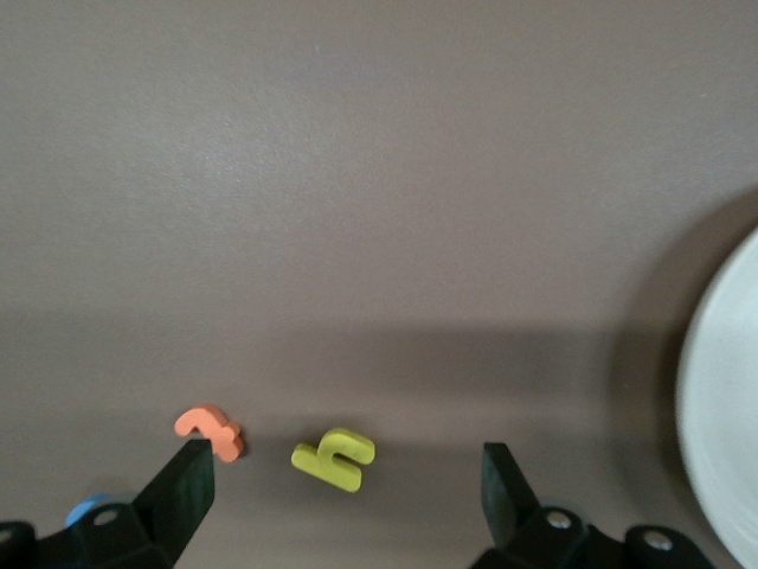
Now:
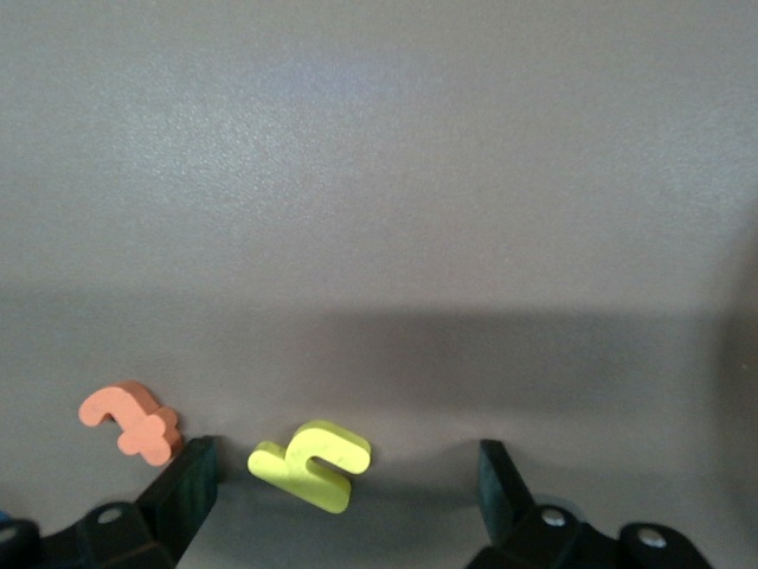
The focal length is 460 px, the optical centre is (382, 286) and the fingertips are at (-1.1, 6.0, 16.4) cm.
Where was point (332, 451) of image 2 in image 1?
[349, 448]
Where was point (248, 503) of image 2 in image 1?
[291, 487]
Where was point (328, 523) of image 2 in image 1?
[348, 498]
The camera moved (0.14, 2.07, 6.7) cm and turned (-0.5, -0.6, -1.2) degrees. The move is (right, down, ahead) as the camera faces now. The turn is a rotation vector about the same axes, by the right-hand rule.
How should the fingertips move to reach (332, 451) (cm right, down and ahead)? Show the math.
In image 1: (349, 448)
Lens distortion: small
Corrected for the turn = (349, 448) rotated by (0.5, 0.6, 1.2) degrees = (351, 443)
Parallax in x = 351 - 332 = 19 px
Pixels from centre = 351 - 382 = -31 px
Depth = (focal length · move right - pixels from centre · move ahead) / parallax = (460 · 0.14 - (-31) · 6.7) / 19 = (64.4 - (-207.7)) / 19 = 272.1 / 19 = 14.3 cm
Right of the camera = (x - centre x) · depth / focal length = (332 - 382) · 14.3 / 460 = -1.6 cm
Down from the camera = (y - centre y) · depth / focal length = (451 - 286) · 14.3 / 460 = 5.1 cm
From the fingertips = (right, down, depth) - fingertips = (-1.6, 5.1, 14.3) - (-1.1, 6.0, 16.4) = (-0.5, -0.9, -2.1) cm
Would closing now pinch that exact spot? maybe
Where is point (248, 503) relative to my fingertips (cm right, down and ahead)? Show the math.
In image 1: (291, 487)
Lens distortion: small
Corrected for the turn = (291, 487) rotated by (0.5, 0.6, 1.2) degrees = (292, 480)
Parallax in x = 292 - 248 = 44 px
Pixels from centre = 292 - 382 = -90 px
Depth = (focal length · move right - pixels from centre · move ahead) / parallax = (460 · 0.14 - (-90) · 6.7) / 44 = (64.4 - (-603)) / 44 = 667.4 / 44 = 15.2 cm
Right of the camera = (x - centre x) · depth / focal length = (248 - 382) · 15.2 / 460 = -4.4 cm
Down from the camera = (y - centre y) · depth / focal length = (503 - 286) · 15.2 / 460 = 7.2 cm
From the fingertips = (right, down, depth) - fingertips = (-4.4, 7.2, 15.2) - (-1.1, 6.0, 16.4) = (-3.3, 1.2, -1.2) cm
Would closing now pinch that exact spot? maybe
